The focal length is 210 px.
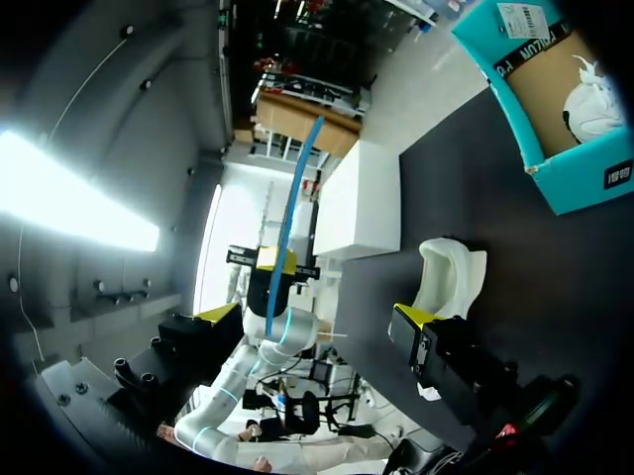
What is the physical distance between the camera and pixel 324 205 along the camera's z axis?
81.7 cm

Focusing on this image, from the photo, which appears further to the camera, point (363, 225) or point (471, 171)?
point (363, 225)

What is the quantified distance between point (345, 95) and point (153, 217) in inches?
164.85

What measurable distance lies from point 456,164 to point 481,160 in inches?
2.85

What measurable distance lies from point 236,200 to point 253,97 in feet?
8.555

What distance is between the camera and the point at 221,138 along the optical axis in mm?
4440

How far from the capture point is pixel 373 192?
1.741ft

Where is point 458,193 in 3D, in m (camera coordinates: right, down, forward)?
(0.284, -0.082, 0.354)

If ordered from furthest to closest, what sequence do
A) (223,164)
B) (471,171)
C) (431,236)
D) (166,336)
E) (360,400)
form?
(223,164), (360,400), (431,236), (471,171), (166,336)

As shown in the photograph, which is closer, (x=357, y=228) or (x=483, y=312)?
(x=483, y=312)

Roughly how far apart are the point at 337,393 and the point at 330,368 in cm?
32.2

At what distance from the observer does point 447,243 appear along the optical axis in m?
0.276

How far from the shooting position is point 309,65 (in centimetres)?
299.4

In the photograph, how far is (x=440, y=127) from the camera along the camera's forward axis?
1.353ft

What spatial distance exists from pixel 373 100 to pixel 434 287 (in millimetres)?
3362

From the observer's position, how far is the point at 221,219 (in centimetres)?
467.3

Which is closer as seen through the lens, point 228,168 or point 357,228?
point 357,228

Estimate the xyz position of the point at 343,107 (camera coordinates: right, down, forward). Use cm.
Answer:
(40.5, -207.4, 298.8)

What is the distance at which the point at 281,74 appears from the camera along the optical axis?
2572 millimetres

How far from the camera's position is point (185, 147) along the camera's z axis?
372.4 centimetres

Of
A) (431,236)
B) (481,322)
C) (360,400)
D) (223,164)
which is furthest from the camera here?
(223,164)

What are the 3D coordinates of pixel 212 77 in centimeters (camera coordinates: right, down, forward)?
(-189.9, -279.5, 262.0)

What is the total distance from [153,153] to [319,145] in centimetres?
307.8
